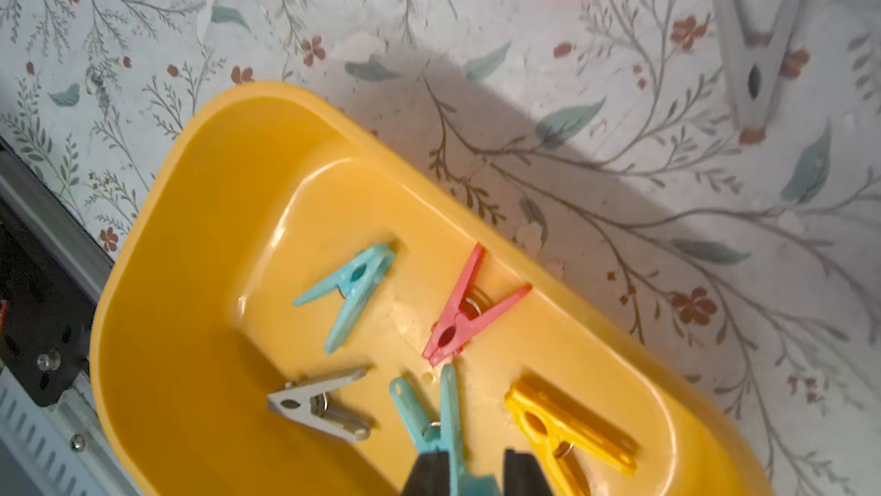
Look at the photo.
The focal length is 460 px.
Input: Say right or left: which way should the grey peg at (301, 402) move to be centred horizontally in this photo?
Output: Right.
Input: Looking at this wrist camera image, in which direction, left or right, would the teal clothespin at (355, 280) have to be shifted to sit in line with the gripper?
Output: Right.
